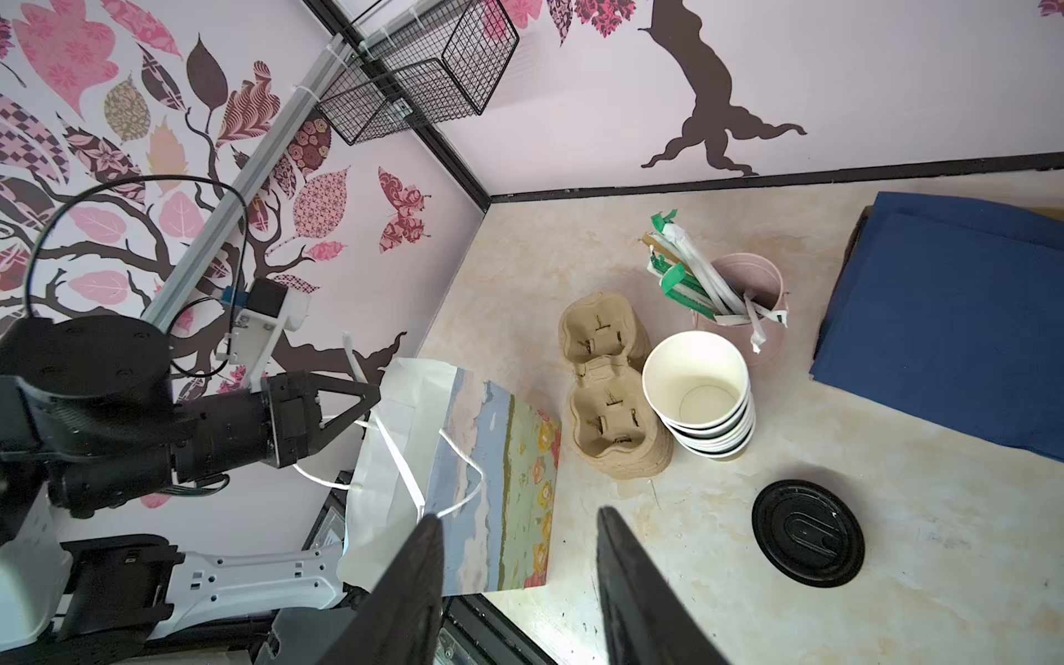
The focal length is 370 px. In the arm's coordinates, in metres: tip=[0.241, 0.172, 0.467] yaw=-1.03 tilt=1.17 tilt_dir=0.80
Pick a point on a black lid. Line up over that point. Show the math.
Black lid: pixel (807, 530)
Spot straight below the gripper: (734, 594)
Error right in the picture ≈ 0.086 m
Error up in the picture ≈ 0.050 m
Picture right, in the arm's axes = (cos(yaw), sin(yaw)) = (cos(-1.03), sin(-1.03)) = (0.515, -0.857)
Picture up, in the arm's axes = (-sin(yaw), cos(yaw)) = (0.857, 0.515)
Move = error right · picture right + error up · picture up = 0.086 · (0.515, -0.857) + 0.050 · (0.857, 0.515) = (0.087, -0.048) m
Target = tip + move = (0.241, 0.172) + (0.087, -0.048) = (0.328, 0.124) m
Distance to move = √(0.087² + (-0.048)²) = 0.099 m
Already lined up (within 0.02 m)? 0.099 ≥ 0.02, so no
